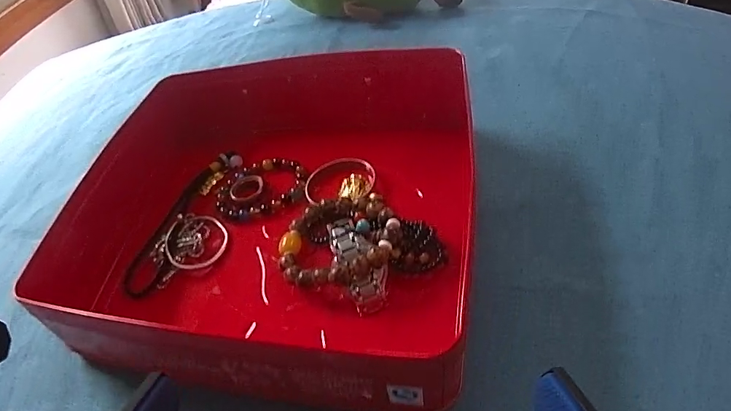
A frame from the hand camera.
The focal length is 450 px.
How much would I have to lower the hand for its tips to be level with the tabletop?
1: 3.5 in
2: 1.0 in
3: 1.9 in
1

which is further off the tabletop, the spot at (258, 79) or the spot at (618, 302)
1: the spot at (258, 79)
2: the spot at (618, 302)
1

